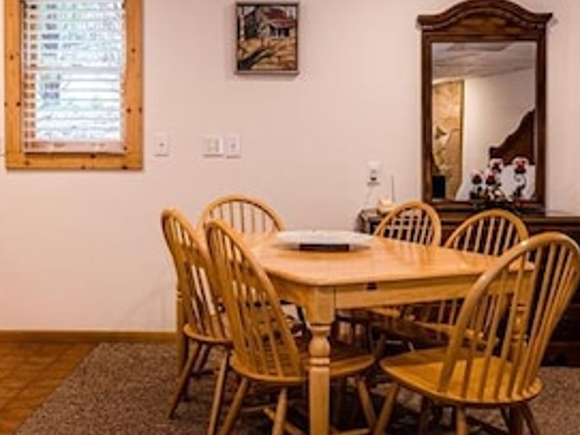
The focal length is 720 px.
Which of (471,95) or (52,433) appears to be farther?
(471,95)

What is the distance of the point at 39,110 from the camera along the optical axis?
172 inches

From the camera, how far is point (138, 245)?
174 inches

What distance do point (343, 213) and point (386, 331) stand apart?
1.47 m

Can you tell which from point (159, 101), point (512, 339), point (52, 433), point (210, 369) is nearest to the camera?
point (512, 339)

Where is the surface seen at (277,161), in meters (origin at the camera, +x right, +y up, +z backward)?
(-0.08, 0.35, -4.43)

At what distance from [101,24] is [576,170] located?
3020 millimetres

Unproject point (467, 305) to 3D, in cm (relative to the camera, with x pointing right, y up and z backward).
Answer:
(49, -24, -201)

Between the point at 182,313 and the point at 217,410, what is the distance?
1.93 ft

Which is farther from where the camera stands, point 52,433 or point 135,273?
point 135,273

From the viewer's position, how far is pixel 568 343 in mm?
4079

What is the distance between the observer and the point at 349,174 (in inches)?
175

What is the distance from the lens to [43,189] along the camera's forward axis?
4375 mm

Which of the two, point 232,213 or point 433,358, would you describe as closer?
point 433,358

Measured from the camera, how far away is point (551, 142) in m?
4.49

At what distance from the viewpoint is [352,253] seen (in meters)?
2.88

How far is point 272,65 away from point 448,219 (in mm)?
1391

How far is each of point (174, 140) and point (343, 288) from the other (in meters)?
2.41

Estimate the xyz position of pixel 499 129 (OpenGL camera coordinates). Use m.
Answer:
(1.28, 0.54, -4.45)

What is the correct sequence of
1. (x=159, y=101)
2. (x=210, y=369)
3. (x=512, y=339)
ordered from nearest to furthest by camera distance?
1. (x=512, y=339)
2. (x=210, y=369)
3. (x=159, y=101)

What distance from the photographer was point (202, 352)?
343cm

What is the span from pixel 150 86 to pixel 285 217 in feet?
3.78

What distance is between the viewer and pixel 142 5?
14.1 feet
